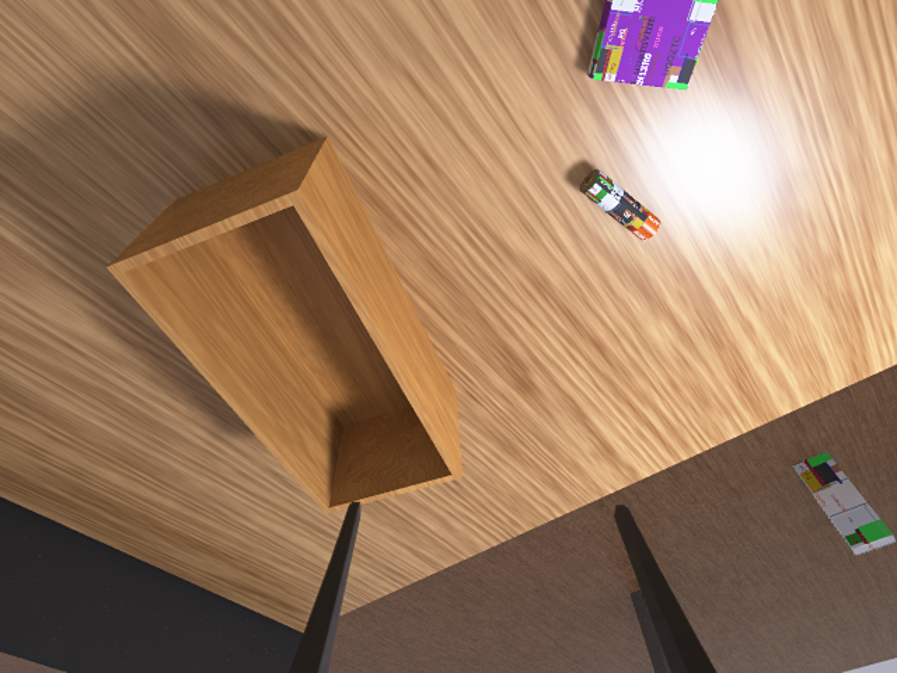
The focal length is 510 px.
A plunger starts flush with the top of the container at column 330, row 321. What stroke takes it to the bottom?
10.1 cm
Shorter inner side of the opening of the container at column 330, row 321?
12.0 cm
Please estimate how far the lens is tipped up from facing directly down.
37°
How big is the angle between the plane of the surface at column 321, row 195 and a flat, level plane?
90°
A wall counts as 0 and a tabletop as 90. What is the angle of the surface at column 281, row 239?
90°
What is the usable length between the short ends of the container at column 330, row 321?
26.3 cm
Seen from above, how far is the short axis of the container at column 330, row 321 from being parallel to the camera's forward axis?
69°
